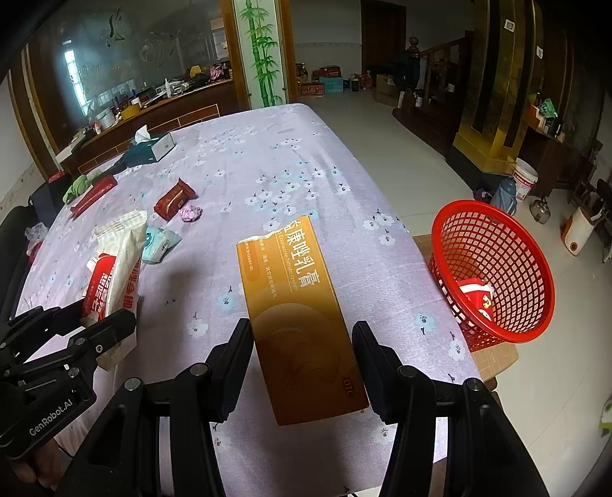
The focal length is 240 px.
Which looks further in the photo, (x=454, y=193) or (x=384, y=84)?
(x=384, y=84)

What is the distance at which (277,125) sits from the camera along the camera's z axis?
529mm

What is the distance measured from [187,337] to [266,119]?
59.8 cm

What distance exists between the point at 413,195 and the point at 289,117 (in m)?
1.24

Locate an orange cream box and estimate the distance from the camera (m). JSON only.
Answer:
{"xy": [298, 314], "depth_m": 0.106}

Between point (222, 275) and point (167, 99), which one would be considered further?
point (167, 99)

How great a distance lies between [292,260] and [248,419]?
14.6 cm

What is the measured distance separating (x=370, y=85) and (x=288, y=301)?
4821mm

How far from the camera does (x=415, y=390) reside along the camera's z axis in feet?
0.21

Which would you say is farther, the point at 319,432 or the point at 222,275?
the point at 222,275

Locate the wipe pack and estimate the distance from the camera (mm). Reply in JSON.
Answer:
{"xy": [119, 259], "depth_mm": 124}

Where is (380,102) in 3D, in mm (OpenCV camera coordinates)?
(1222, -2525, 2883)

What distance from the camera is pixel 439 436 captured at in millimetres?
131

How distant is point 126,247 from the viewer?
0.420 feet

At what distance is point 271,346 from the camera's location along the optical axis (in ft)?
0.34

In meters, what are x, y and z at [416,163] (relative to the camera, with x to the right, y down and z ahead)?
(1.004, -0.874, 1.741)

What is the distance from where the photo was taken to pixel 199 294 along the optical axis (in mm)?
246

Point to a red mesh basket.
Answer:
(493,267)

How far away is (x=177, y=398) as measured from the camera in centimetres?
5.9

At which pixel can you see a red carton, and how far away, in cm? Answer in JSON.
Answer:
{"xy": [476, 296], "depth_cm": 29.9}

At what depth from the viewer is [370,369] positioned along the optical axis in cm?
8.3
